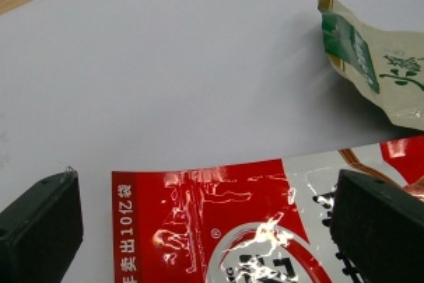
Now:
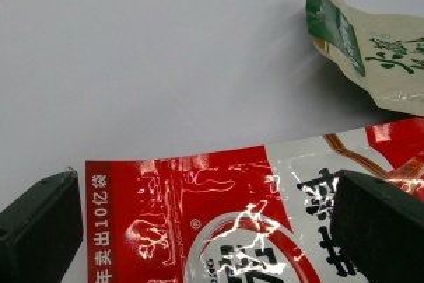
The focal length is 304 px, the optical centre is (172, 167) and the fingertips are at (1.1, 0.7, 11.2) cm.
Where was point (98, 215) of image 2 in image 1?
[124, 223]
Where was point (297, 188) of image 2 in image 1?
[313, 200]
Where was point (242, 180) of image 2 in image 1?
[260, 192]
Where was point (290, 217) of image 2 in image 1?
[306, 229]
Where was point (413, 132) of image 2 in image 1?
out of view
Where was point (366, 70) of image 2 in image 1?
[380, 87]
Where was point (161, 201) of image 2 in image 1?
[183, 211]
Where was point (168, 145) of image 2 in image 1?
[187, 156]
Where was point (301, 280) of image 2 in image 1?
out of view
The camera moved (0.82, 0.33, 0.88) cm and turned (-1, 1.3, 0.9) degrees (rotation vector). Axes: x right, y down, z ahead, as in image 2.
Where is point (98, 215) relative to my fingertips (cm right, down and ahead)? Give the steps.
In image 1: (124, 223)
Lens distortion: small
Corrected for the turn = (124, 223) rotated by (1, -1.3, -0.9) degrees = (118, 219)
Shift in x = 118 - 98 = 20 px
Pixels from centre = 118 - 172 = -54 px
Depth = (focal length * move right - pixels from centre * move ahead) / shift = (304 * 0.82 - (-54) * 0.88) / 20 = (249.28 - (-47.52)) / 20 = 296.8 / 20 = 14.8 cm
Right of the camera = (x - centre x) * depth / focal length = (98 - 172) * 14.8 / 304 = -3.6 cm
Down from the camera = (y - centre y) * depth / focal length = (215 - 167) * 14.8 / 304 = 2.3 cm
From the fingertips = (right, down, depth) - fingertips = (-3.6, 2.3, 14.8) - (1.1, 0.7, 11.2) = (-4.7, 1.6, 3.6) cm
Between the fingers? no
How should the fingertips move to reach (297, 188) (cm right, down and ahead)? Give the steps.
In image 1: (313, 200)
Lens distortion: small
Corrected for the turn = (313, 200) rotated by (1, -1.3, -0.9) degrees = (305, 192)
Shift in x = 305 - 297 = 8 px, too small to triangulate
Depth by eye ≈ 16.4 cm
Right of the camera = (x - centre x) * depth / focal length = (297 - 172) * 16.4 / 304 = 6.7 cm
Down from the camera = (y - centre y) * depth / focal length = (188 - 167) * 16.4 / 304 = 1.1 cm
From the fingertips = (right, down, depth) - fingertips = (6.7, 1.1, 16.4) - (1.1, 0.7, 11.2) = (5.6, 0.4, 5.2) cm
Between the fingers? no
